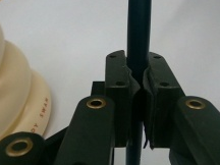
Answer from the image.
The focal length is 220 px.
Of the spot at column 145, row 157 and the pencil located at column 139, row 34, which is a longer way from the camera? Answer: The spot at column 145, row 157
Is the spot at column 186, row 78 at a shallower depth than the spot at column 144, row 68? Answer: No
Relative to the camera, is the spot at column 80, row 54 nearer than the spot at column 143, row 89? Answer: No
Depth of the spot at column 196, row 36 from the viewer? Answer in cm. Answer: 20.5 cm
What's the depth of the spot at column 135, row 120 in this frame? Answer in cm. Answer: 9.2 cm
